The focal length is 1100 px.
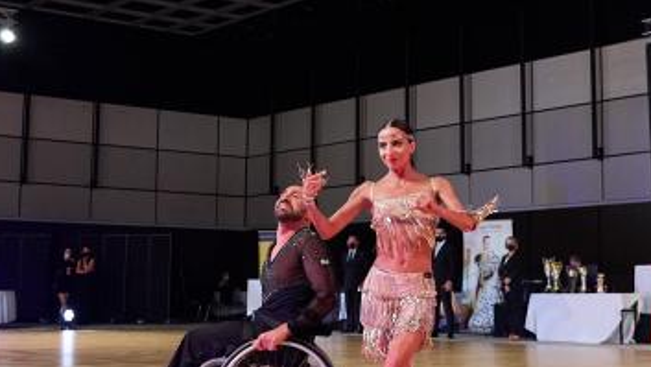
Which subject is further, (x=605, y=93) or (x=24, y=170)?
(x=24, y=170)

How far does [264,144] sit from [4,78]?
5.91 m

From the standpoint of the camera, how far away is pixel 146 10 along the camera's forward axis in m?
22.7

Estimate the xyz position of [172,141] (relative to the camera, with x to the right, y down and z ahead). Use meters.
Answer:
(-3.43, -0.97, 24.89)

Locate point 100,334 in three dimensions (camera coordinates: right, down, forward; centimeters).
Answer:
(-364, 244, 1825)

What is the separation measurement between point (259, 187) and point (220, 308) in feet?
9.83

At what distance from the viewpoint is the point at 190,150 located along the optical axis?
25.1 meters

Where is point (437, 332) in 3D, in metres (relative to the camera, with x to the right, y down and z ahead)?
(1.90, 2.50, 18.53)

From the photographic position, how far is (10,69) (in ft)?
75.0

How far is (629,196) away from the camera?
55.3ft

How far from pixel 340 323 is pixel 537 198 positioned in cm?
417

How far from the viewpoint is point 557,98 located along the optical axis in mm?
18337

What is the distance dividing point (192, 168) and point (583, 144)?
33.8 ft

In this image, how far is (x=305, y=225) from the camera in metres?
5.07

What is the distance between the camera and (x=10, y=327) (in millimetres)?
21159

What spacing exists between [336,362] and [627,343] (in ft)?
18.3

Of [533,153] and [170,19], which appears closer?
[533,153]

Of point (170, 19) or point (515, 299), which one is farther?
point (170, 19)

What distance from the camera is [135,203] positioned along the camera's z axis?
79.2 ft

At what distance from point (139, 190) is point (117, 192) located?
0.53m

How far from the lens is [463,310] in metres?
19.0
